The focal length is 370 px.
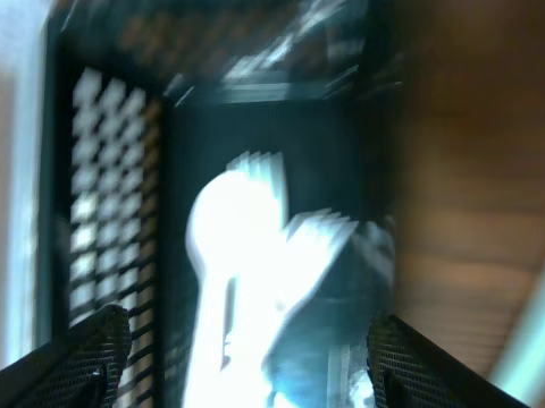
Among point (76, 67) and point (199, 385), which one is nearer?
point (76, 67)

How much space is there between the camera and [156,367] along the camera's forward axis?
0.677ft

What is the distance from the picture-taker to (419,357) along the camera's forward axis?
71 mm

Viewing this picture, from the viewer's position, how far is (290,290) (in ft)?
0.652

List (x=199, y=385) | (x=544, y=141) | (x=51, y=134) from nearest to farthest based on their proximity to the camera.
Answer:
1. (x=51, y=134)
2. (x=544, y=141)
3. (x=199, y=385)

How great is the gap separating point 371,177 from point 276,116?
5.9 cm

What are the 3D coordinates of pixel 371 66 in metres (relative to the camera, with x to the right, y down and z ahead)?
(0.050, -0.070, 0.190)

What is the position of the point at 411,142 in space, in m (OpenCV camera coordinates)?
(0.069, -0.031, 0.188)

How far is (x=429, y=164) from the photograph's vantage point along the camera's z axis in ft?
0.613

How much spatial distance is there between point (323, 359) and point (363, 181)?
0.313ft

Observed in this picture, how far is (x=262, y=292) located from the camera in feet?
0.662

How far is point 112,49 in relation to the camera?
0.478ft

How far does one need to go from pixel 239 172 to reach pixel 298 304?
0.255 feet

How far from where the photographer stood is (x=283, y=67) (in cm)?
19.7

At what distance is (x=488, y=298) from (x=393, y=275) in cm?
4.4

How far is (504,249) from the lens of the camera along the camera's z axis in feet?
0.596

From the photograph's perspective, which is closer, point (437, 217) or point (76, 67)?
point (76, 67)

